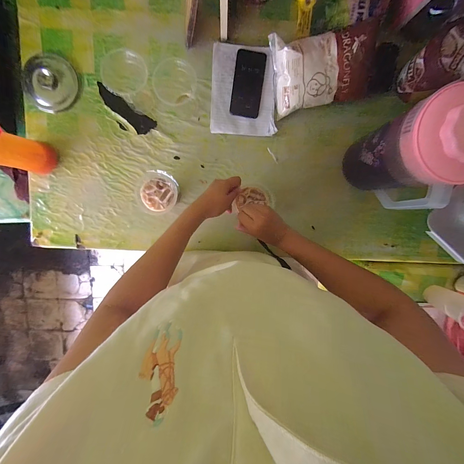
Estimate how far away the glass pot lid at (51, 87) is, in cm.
56.2
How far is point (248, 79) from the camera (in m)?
0.579
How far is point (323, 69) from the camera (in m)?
0.496
